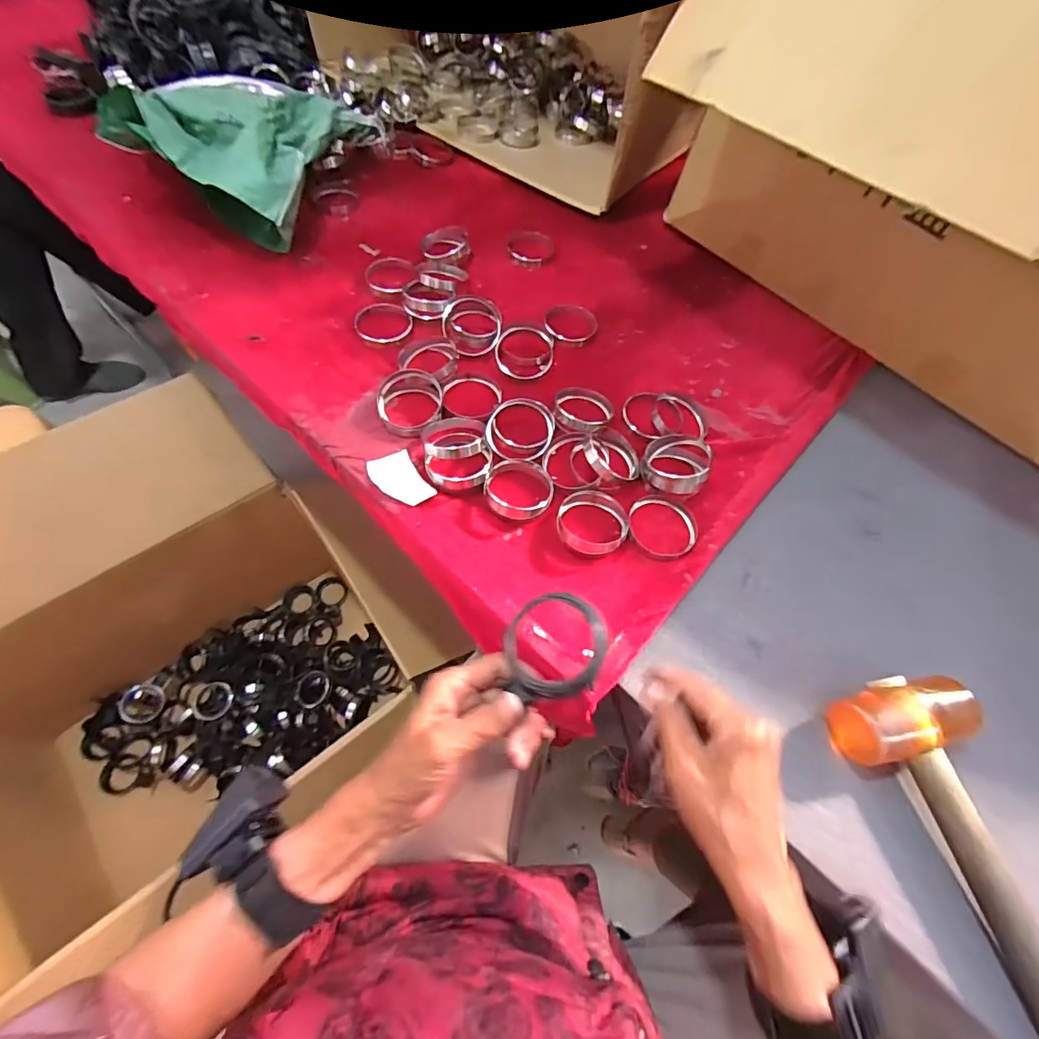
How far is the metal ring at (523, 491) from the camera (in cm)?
51.0
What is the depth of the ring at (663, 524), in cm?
52.3
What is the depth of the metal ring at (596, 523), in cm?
51.3
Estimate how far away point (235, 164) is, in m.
0.66
